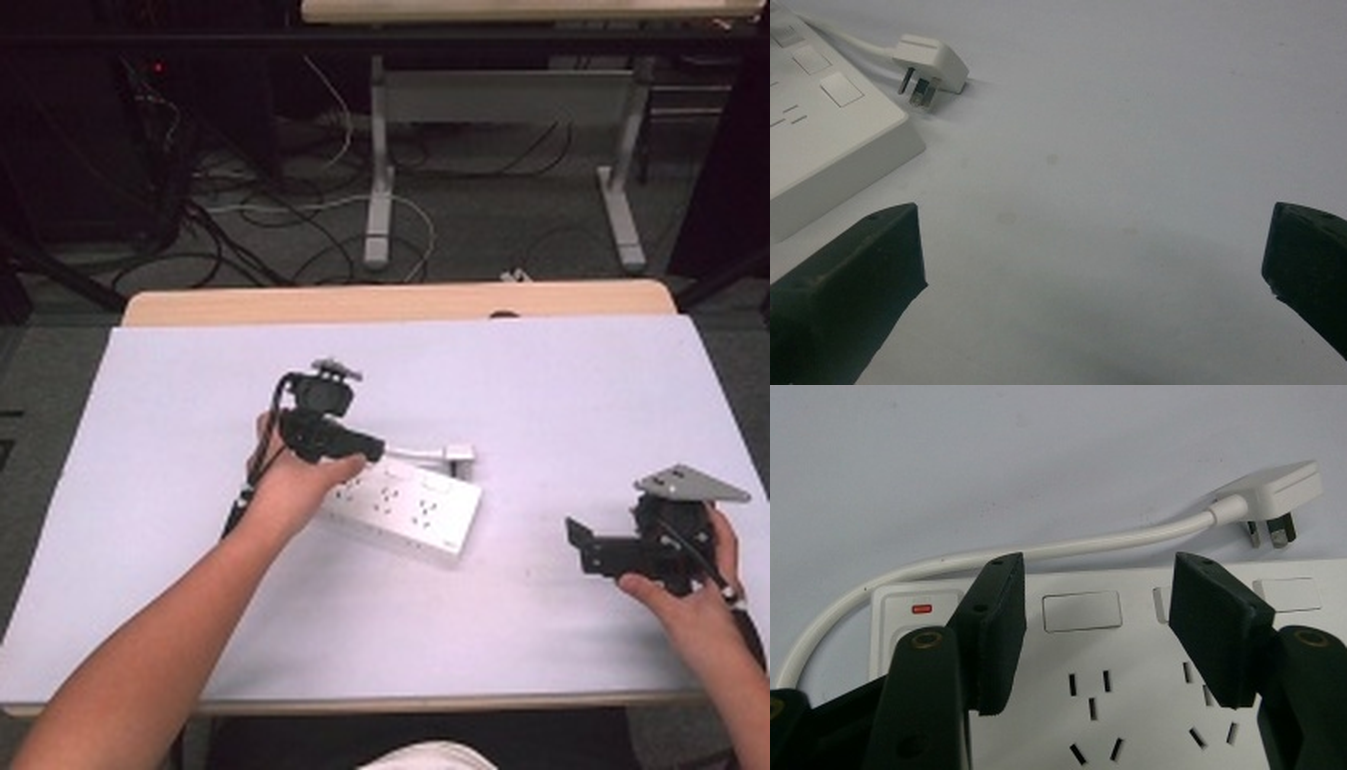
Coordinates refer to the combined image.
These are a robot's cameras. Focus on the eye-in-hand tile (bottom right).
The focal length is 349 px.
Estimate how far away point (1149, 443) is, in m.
0.188
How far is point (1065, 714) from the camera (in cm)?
12.2
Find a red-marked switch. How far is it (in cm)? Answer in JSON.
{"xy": [923, 607], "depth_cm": 12.4}
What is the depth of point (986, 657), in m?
0.073
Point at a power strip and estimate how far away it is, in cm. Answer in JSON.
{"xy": [1314, 609], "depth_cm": 14.5}
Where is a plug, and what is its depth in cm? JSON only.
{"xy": [1277, 494], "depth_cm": 14.8}
